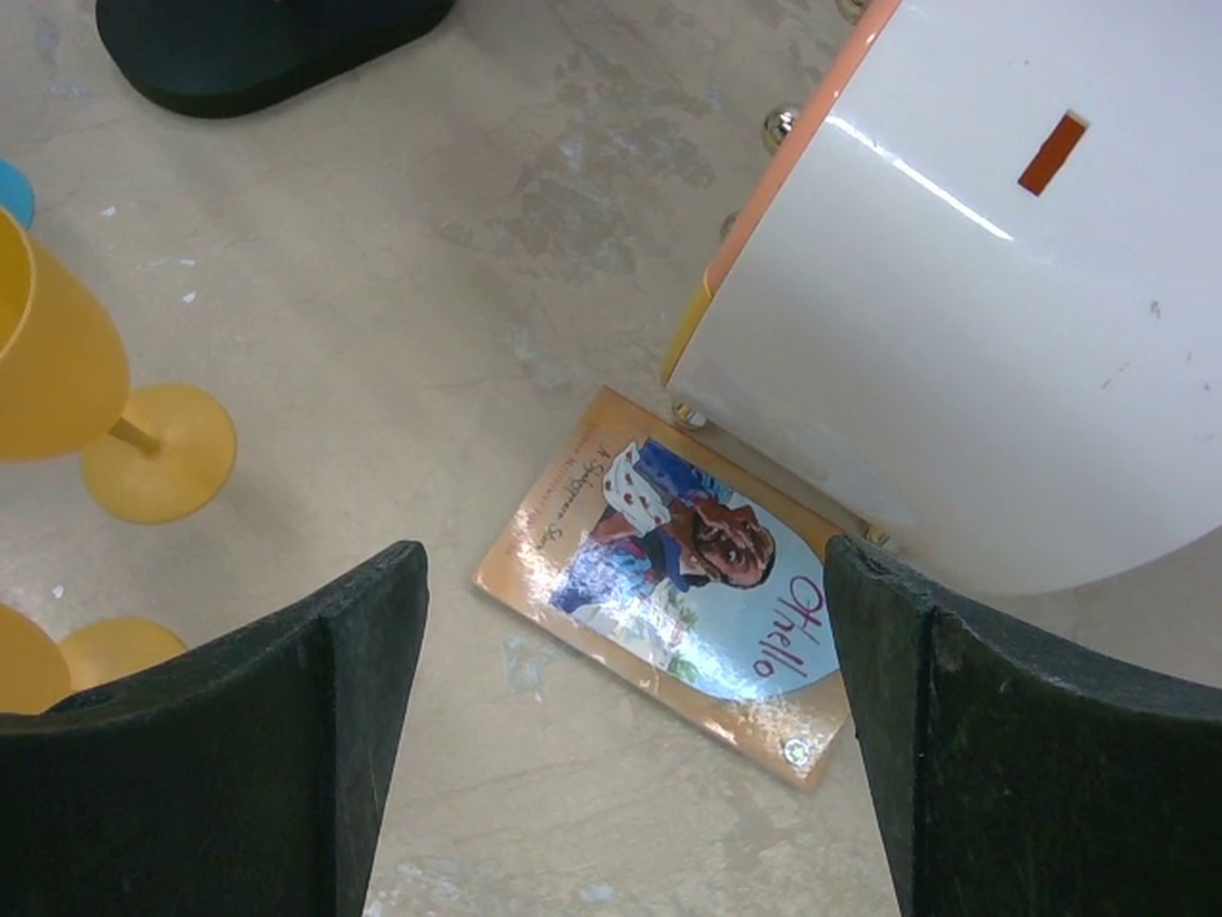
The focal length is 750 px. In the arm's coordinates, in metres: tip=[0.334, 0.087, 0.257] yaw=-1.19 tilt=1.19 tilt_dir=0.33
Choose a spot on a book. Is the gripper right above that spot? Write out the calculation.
Book: at (646, 553)
Going straight down, the gripper lands at: (564, 638)
Error right in the image ≈ 0.043 m
Error up in the image ≈ 0.044 m
Image right, in the arm's axes = (cos(yaw), sin(yaw)) = (cos(-1.19), sin(-1.19)) = (0.372, -0.928)
Image up, in the arm's axes = (-sin(yaw), cos(yaw)) = (0.928, 0.372)
Move = error right × image right + error up × image up = 0.043 × (0.372, -0.928) + 0.044 × (0.928, 0.372) = (0.057, -0.024) m
Goal = tip + move = (0.334, 0.087) + (0.057, -0.024) = (0.391, 0.063) m
Length of the move = √(0.057² + (-0.024)²) = 0.062 m
Lined up (within 0.02 m)? 0.062 ≥ 0.02, so no
